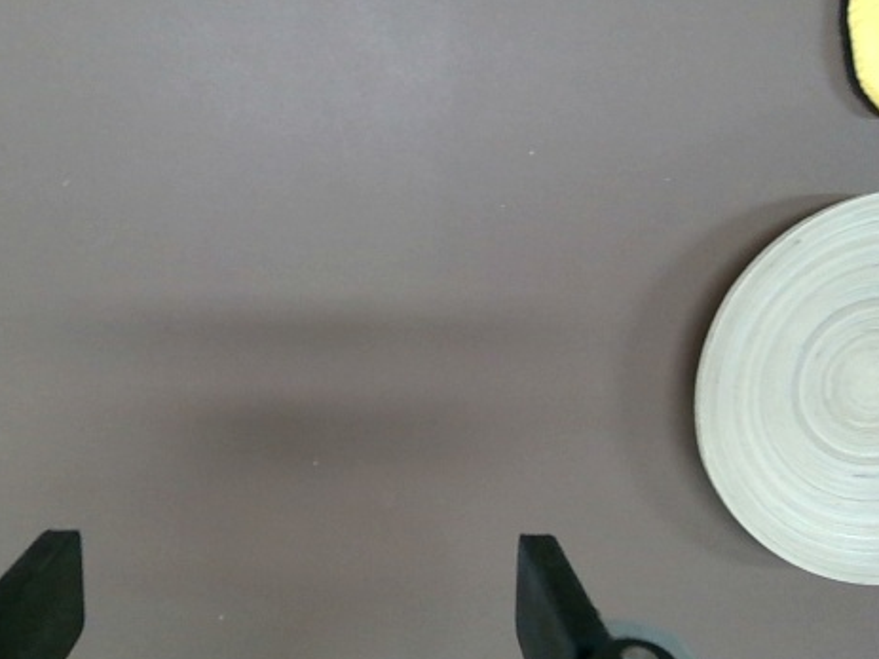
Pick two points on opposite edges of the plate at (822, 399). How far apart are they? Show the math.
Real size ≈ 27.9 cm
Edge pixels: (822, 211), (822, 574)
Size in the image = 574 - 211 = 363 px
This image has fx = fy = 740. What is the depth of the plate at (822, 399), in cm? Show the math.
Depth = focal length * real size / size in the image = 740 * 27.9 / 363 = 56.9 cm
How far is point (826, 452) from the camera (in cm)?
55.6
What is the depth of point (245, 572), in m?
0.578
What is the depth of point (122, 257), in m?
0.539
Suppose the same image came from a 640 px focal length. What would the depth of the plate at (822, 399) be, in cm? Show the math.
Depth = focal length * real size / size in the image = 640 * 27.9 / 363 = 49.2 cm
